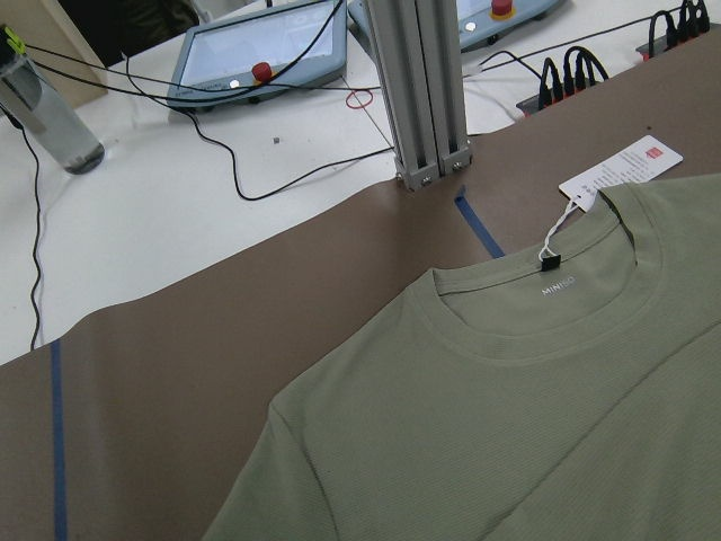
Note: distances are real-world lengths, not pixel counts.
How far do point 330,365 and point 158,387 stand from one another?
0.151 metres

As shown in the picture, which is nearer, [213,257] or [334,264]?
[334,264]

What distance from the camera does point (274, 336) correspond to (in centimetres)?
44.1

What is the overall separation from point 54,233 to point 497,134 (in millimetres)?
629

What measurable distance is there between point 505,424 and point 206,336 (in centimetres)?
25.9

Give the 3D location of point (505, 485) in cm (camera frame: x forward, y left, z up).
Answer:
(33.5, -9.2, -13.9)

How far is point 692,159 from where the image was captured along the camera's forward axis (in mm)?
446

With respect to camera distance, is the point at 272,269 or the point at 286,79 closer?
the point at 272,269

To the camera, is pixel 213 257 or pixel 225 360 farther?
pixel 213 257

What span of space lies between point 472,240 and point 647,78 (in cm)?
25.4

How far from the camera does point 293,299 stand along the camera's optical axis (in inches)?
18.04

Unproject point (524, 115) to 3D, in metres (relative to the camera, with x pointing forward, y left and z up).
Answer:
(0.664, -0.207, 0.195)

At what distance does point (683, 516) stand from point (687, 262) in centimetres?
18.5

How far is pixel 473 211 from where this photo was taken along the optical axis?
18.39 inches

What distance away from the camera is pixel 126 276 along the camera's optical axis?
67.0 cm

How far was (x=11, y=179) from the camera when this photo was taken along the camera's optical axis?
2.802 ft

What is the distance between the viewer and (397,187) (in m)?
0.501

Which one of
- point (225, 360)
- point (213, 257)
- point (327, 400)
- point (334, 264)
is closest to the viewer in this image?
point (327, 400)

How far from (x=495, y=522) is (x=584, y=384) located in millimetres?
111

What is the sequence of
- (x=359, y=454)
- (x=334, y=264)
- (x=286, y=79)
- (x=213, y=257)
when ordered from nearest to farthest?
(x=359, y=454) < (x=334, y=264) < (x=213, y=257) < (x=286, y=79)

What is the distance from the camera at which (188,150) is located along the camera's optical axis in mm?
789

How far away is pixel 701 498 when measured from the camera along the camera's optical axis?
1.000 ft

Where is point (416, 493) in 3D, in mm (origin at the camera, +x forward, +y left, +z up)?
(345, -36, -149)
